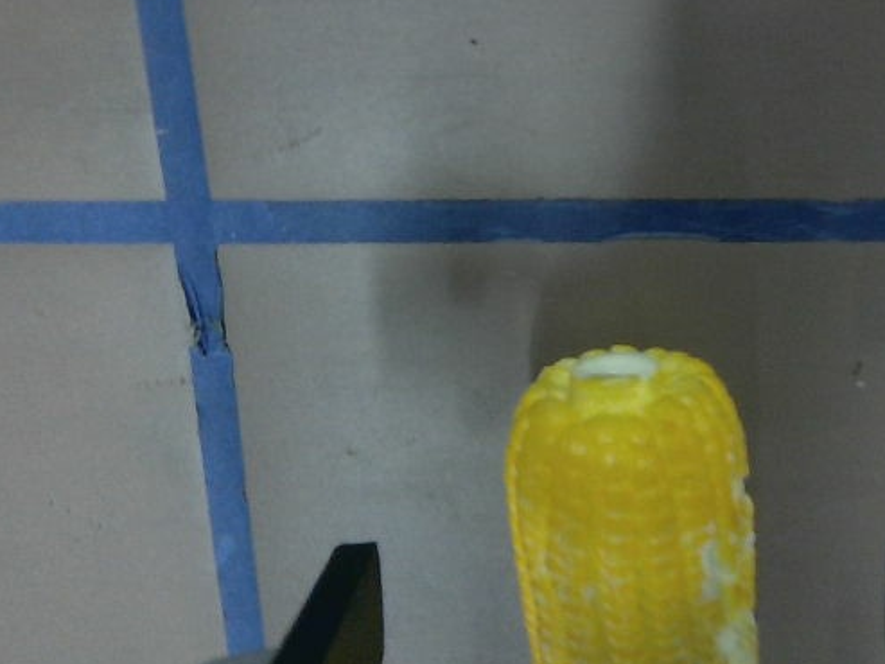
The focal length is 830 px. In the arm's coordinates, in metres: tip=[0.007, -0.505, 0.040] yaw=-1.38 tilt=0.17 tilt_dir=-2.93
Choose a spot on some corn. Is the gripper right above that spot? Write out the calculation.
Corn: pixel (627, 501)
Where the gripper would land: (627, 559)
Gap right in the picture ≈ -0.001 m
Gap up in the picture ≈ 0.015 m
Picture right, in the arm's axes = (cos(yaw), sin(yaw)) = (cos(-1.38), sin(-1.38)) = (0.190, -0.982)
Picture up, in the arm's axes = (-sin(yaw), cos(yaw)) = (0.982, 0.190)
Move = gap right × picture right + gap up × picture up = -0.001 × (0.190, -0.982) + 0.015 × (0.982, 0.190) = (0.015, 0.004) m
New position = tip + move = (0.007, -0.505) + (0.015, 0.004) = (0.022, -0.501) m
Length of the move = √(0.015² + 0.004²) = 0.016 m
Lined up (within 0.02 m)? 0.016 < 0.02, so yes
